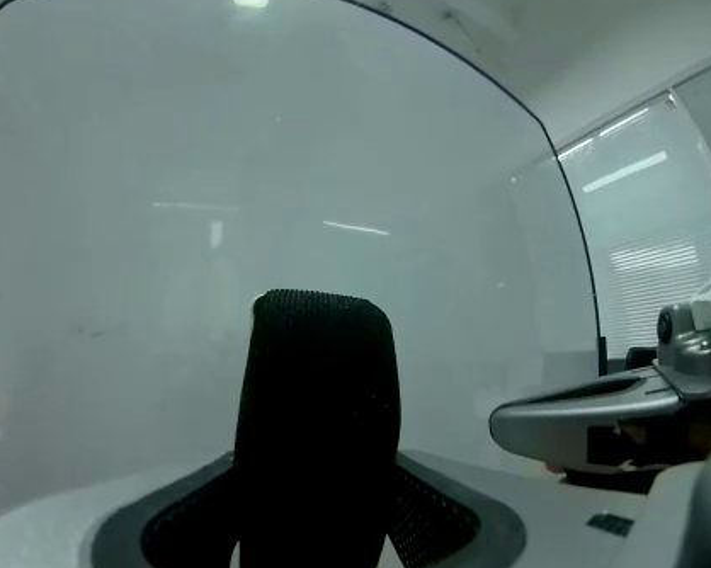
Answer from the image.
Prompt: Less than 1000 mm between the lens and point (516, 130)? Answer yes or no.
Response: yes

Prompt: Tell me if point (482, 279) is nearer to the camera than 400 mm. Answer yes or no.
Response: yes

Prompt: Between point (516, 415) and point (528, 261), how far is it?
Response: 255 mm

